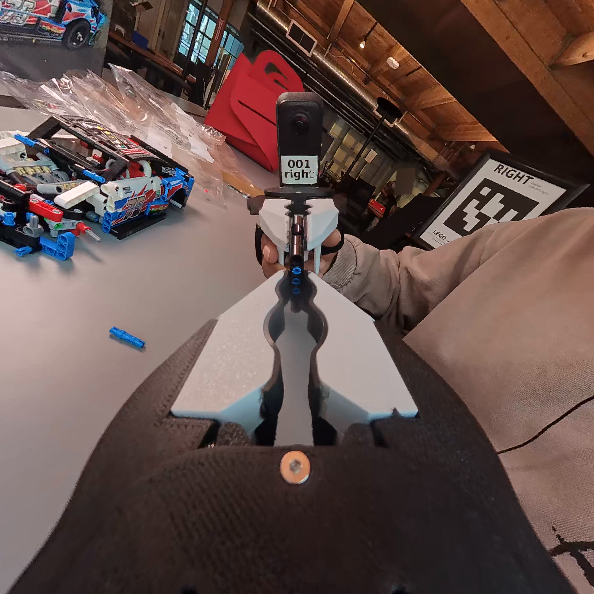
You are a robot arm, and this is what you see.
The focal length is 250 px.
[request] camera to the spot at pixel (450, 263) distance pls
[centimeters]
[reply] 37.6 cm.
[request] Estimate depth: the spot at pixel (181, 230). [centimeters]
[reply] 34.4 cm.
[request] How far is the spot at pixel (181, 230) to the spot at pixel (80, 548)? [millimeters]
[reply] 352 mm.
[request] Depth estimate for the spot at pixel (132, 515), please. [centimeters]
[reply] 4.3 cm.
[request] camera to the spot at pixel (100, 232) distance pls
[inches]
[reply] 9.9 in.
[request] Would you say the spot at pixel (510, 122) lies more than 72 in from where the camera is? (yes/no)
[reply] Yes.
